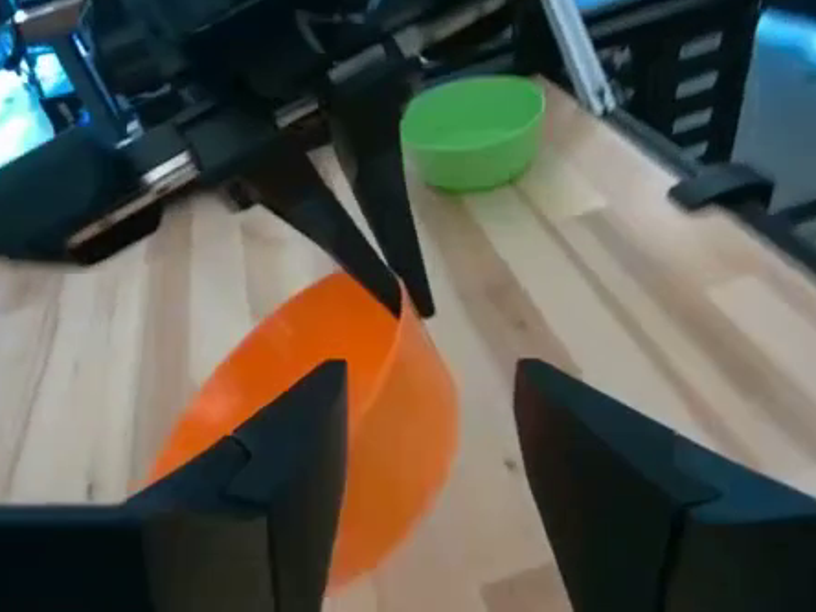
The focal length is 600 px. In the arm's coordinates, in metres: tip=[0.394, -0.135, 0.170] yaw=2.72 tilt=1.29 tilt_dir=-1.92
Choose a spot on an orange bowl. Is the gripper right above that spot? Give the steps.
Orange bowl: at (333, 324)
Spot straight below the gripper: below the picture
Error right in the picture ≈ -0.043 m
Error up in the picture ≈ 0.094 m
Picture right, in the arm's axes = (cos(yaw), sin(yaw)) = (cos(2.72), sin(2.72)) = (-0.912, 0.409)
Picture up, in the arm's axes = (-sin(yaw), cos(yaw)) = (-0.409, -0.912)
Move = error right * picture right + error up * picture up = -0.043 * (-0.912, 0.409) + 0.094 * (-0.409, -0.912) = (0.001, -0.103) m
Target = tip + move = (0.394, -0.135) + (0.001, -0.103) = (0.395, -0.238) m
Distance to move = sqrt(0.001^2 + (-0.103)^2) = 0.103 m
Lined up (within 0.02 m)? 0.103 >= 0.02, so no
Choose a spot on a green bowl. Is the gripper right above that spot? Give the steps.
Green bowl: at (473, 124)
Spot straight below the gripper: below the picture
Error right in the picture ≈ 0.037 m
Error up in the picture ≈ 0.426 m
Picture right, in the arm's axes = (cos(yaw), sin(yaw)) = (cos(2.72), sin(2.72)) = (-0.912, 0.409)
Picture up, in the arm's axes = (-sin(yaw), cos(yaw)) = (-0.409, -0.912)
Move = error right * picture right + error up * picture up = 0.037 * (-0.912, 0.409) + 0.426 * (-0.409, -0.912) = (-0.208, -0.373) m
Target = tip + move = (0.394, -0.135) + (-0.208, -0.373) = (0.186, -0.508) m
Distance to move = sqrt((-0.208)^2 + (-0.373)^2) = 0.427 m
Lined up (within 0.02 m)? 0.427 >= 0.02, so no
